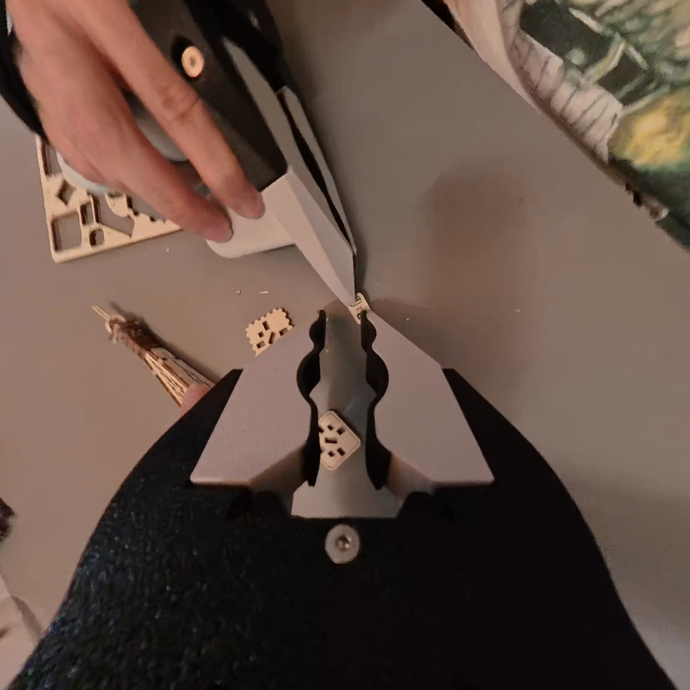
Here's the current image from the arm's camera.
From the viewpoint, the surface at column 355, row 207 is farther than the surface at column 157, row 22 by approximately 3.1 inches.
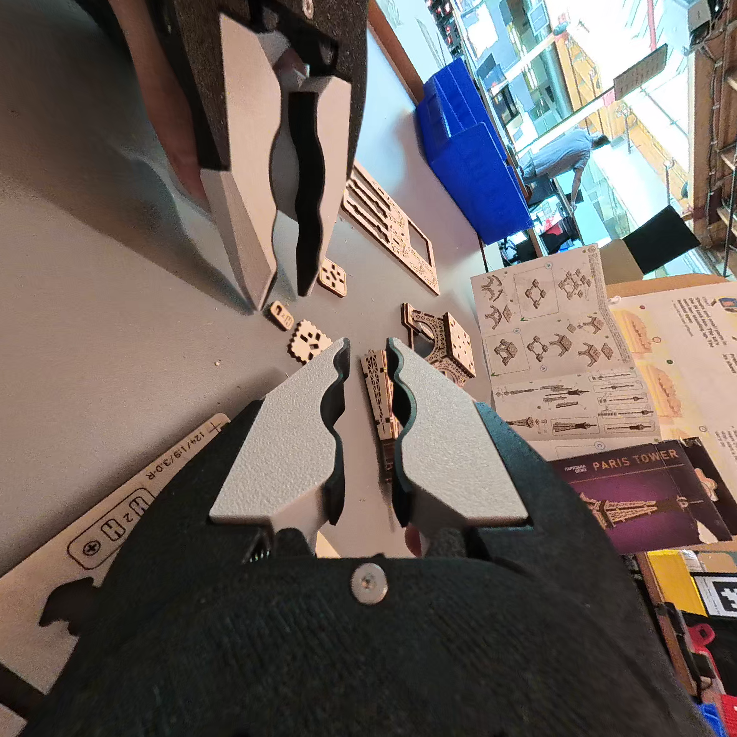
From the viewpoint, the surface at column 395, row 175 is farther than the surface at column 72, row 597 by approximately 12.5 inches.
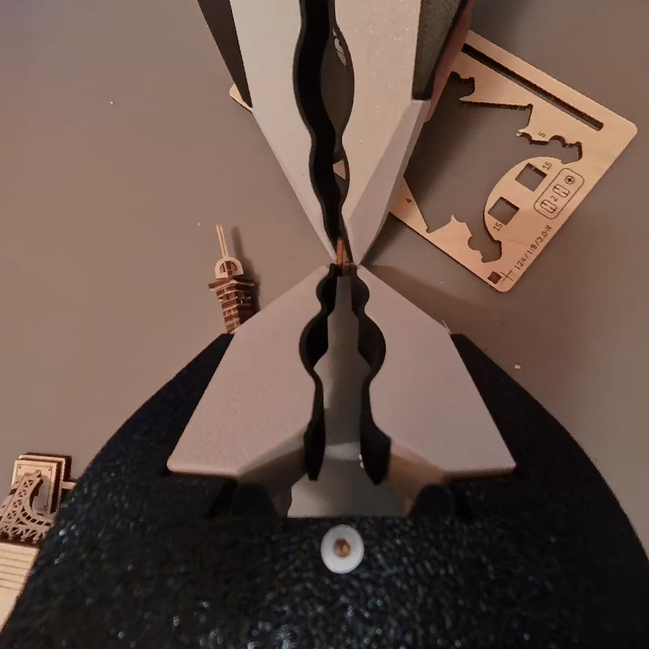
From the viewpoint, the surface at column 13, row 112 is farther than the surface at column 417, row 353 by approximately 4.4 inches.
